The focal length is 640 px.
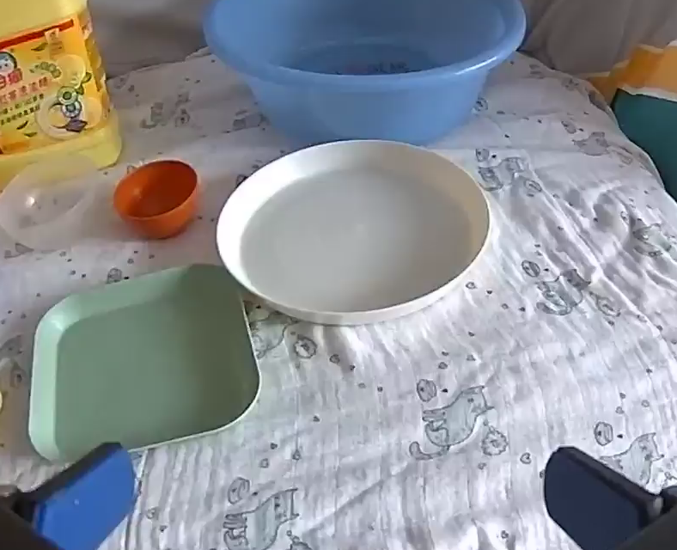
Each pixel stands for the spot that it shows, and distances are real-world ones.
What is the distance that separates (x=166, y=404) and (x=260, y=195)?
19.2 cm

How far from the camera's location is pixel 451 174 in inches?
18.59

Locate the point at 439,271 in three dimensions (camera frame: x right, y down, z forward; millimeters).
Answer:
(67, -3, 420)

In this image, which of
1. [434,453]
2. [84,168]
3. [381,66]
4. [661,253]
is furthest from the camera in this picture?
[381,66]

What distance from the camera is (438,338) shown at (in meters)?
0.38

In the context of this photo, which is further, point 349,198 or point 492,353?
point 349,198

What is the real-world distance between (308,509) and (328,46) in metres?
0.49

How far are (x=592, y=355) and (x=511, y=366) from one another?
5.2 cm

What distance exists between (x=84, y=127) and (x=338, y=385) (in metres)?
0.34

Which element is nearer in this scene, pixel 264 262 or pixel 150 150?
pixel 264 262

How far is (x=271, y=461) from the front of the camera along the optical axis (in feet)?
1.07

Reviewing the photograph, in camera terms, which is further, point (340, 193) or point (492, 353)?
point (340, 193)

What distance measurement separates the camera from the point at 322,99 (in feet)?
1.53

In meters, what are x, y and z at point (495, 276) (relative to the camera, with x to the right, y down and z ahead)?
(0.103, 0.000, 0.413)

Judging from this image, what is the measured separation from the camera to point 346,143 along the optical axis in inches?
19.74

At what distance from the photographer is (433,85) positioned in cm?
44.1

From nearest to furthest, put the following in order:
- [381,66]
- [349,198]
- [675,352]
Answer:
[675,352] < [349,198] < [381,66]

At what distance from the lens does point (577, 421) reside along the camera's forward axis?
327 millimetres

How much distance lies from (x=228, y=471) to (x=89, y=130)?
0.35m

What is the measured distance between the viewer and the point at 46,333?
401 millimetres

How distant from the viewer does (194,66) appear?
0.62 m

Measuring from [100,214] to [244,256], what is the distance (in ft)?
0.47

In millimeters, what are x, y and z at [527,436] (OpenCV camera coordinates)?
(101, 85, 323)
